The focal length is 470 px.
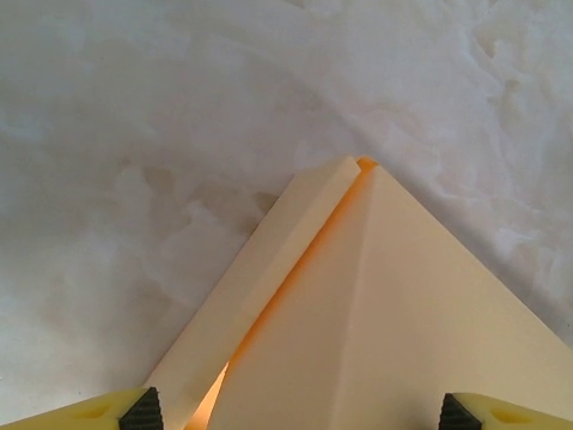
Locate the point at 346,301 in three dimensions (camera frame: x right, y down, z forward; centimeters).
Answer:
(1.3, 1.8, 10.0)

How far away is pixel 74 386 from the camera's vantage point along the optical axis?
0.14m

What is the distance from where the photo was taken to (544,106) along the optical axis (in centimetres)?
20.9

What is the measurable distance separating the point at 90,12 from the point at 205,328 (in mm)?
96

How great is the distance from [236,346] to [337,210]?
1.70 inches

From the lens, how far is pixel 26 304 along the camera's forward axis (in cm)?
13.2

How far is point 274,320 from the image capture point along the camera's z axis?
11.2 centimetres

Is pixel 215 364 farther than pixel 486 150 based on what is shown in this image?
No

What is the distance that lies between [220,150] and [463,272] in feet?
0.27

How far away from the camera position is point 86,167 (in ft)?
0.45

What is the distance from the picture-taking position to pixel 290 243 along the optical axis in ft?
0.39

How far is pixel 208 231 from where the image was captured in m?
0.15

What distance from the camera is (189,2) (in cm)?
14.9

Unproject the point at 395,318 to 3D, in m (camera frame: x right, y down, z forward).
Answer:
(0.024, 0.023, 0.104)

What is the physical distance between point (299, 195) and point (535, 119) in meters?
0.13

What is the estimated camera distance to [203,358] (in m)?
0.11

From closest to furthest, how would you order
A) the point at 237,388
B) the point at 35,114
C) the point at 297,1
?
the point at 237,388, the point at 35,114, the point at 297,1

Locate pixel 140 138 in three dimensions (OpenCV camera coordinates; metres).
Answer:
(-0.044, -0.023, 0.144)

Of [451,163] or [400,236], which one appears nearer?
[400,236]

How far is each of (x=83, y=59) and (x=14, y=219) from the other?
4.9 centimetres

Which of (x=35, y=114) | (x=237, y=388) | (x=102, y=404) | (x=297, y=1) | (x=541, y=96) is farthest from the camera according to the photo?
(x=541, y=96)

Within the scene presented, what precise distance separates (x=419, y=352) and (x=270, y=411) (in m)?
0.04

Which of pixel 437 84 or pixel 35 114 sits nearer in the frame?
pixel 35 114
